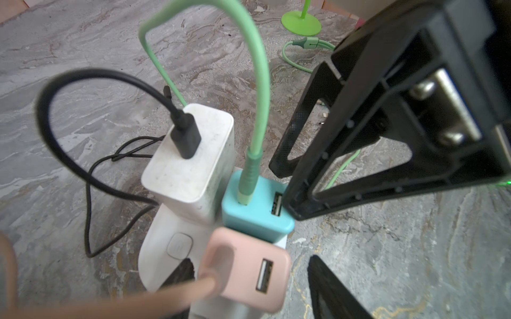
[INFO] hand lateral shift for the white charger seen at (x=187, y=183): Left 3.0 cm
[INFO] gap fingertips the pink plug: 1.3 cm
[INFO] required vertical gripper shift to the white charger seen at (x=187, y=183), wrist frame: Up 4.0 cm
